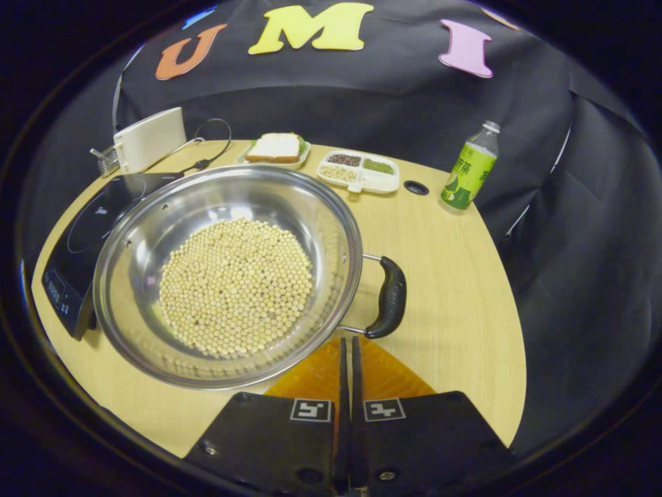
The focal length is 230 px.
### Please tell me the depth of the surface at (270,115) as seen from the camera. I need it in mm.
About 581 millimeters.

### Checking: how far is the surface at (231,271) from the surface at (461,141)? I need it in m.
Just about 0.747 meters.

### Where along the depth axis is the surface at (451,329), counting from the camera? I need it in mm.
It's about 209 millimeters away.

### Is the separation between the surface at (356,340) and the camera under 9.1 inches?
Yes.

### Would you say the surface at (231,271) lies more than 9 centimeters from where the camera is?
Yes.

